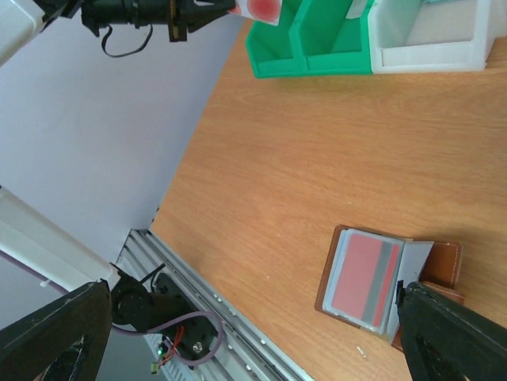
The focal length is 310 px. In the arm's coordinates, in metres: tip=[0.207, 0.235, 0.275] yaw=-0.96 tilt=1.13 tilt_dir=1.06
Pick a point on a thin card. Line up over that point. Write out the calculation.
Thin card: at (264, 11)
Spot straight below the gripper: (461, 337)
Gap right in the image ≈ -0.098 m
Gap up in the image ≈ 0.411 m
Image right, in the arm's axes = (cos(yaw), sin(yaw)) = (cos(-0.96), sin(-0.96)) = (0.574, -0.819)
Image up, in the arm's axes = (-sin(yaw), cos(yaw)) = (0.819, 0.574)
Move = gap right × image right + gap up × image up = -0.098 × (0.574, -0.819) + 0.411 × (0.819, 0.574) = (0.280, 0.316) m
Goal = tip + move = (0.207, 0.235) + (0.280, 0.316) = (0.487, 0.551) m
Distance to move = √(0.280² + 0.316²) = 0.422 m
Already lined up (within 0.02 m)? 0.422 ≥ 0.02, so no
